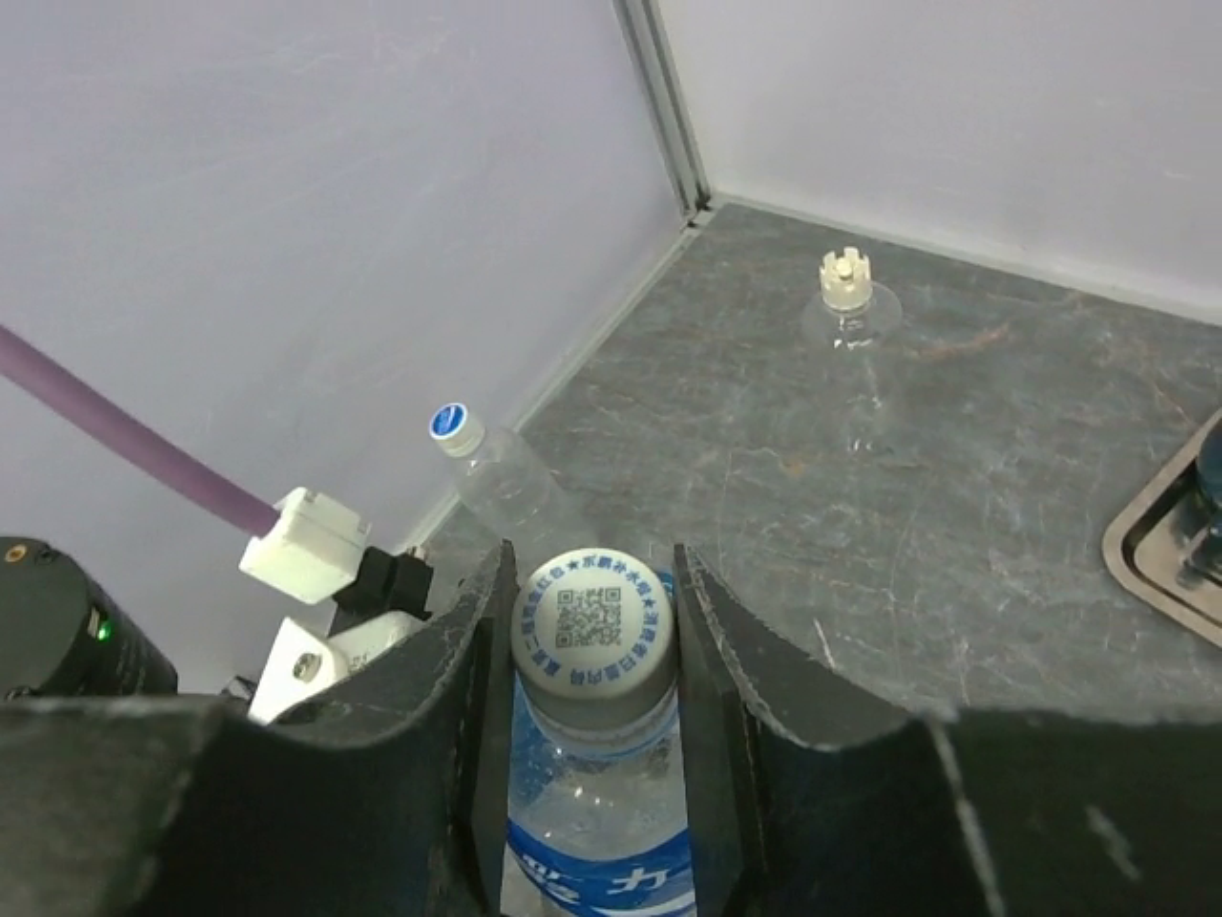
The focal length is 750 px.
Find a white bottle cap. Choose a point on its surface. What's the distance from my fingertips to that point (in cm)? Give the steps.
Where the fingertips would meet: at (597, 564), depth ~ 14.9 cm
White bottle cap: at (592, 639), depth ~ 12.5 cm
Ahead = object depth - fingertip depth = 12.5 - 14.9 = -2.4 cm
Right of the fingertips ~ -0.1 cm
Down from the fingertips ~ 0.9 cm
Distance = sqrt(ahead**2 + right**2 + down**2) = sqrt((-2.4)**2 + (-0.1)**2 + 0.9**2) = 2.6 cm
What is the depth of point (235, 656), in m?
0.708
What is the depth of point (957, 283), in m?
0.679
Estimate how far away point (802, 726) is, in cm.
7.2
